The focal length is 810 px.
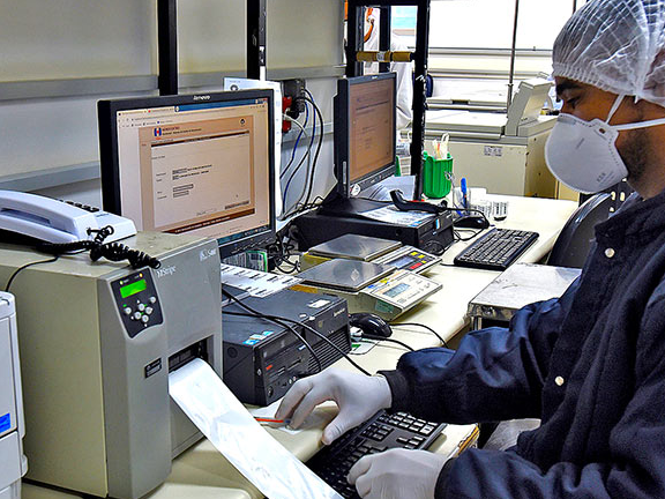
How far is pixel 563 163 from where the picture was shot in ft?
4.21

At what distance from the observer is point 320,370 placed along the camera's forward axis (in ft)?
4.97

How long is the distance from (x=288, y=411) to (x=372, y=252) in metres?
0.82

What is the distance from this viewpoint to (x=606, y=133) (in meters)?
1.20

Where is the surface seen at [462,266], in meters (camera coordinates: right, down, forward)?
(0.37, 0.05, 2.30)

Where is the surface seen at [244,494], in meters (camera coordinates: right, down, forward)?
(-0.12, 0.34, 1.12)

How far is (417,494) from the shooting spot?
3.65ft

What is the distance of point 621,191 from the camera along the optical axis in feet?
7.73

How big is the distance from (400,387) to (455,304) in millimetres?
634

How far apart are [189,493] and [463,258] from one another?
1.36m

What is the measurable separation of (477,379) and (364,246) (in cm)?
82

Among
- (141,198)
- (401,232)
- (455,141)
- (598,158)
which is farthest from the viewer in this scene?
(455,141)

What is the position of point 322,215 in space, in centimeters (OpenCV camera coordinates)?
(-3, -10, 238)

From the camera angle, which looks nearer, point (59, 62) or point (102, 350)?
point (102, 350)

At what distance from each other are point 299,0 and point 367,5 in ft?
1.23

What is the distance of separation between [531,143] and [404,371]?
231cm

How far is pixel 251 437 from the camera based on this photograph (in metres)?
1.20

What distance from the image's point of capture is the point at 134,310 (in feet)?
3.45

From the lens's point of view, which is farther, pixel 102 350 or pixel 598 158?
pixel 598 158

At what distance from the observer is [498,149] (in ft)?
11.5

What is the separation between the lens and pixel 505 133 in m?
3.50

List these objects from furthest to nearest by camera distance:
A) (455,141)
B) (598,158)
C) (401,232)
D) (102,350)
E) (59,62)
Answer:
1. (455,141)
2. (401,232)
3. (59,62)
4. (598,158)
5. (102,350)

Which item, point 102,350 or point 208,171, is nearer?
point 102,350
